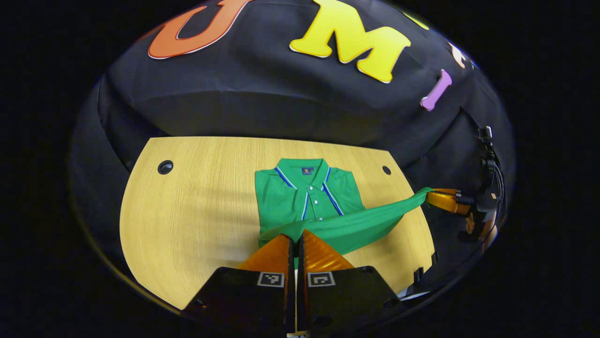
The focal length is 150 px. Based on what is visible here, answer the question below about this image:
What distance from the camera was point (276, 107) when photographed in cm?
40.4

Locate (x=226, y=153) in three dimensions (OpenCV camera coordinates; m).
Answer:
(-0.220, -0.063, 0.421)

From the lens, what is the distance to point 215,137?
44.9 cm

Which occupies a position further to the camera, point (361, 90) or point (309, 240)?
point (361, 90)

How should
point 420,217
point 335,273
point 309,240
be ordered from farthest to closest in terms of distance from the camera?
1. point 420,217
2. point 309,240
3. point 335,273

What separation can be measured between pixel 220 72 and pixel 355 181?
561mm

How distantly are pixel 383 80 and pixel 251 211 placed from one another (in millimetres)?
578

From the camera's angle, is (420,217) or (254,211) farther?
(420,217)

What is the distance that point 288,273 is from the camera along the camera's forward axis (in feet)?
0.24

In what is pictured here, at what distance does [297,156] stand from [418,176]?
0.86 m

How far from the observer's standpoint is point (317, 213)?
37.1 centimetres

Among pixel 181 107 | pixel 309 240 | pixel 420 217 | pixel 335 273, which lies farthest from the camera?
pixel 420 217

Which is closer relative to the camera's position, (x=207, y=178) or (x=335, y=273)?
(x=335, y=273)

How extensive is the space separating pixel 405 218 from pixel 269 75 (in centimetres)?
69.8

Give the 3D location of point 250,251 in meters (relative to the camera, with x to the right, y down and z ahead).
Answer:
(-0.102, 0.191, 0.265)

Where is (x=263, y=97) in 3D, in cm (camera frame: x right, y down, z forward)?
(-9.7, -23.5, 36.6)

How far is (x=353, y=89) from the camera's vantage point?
1.215ft

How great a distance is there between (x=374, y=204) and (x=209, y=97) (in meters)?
0.63

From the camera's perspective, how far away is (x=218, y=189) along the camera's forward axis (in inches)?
13.35

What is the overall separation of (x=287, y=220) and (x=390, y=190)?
438 millimetres

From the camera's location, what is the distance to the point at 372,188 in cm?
49.5

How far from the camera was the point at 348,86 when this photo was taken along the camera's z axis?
1.180ft

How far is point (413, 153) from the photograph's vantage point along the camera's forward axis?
0.71m
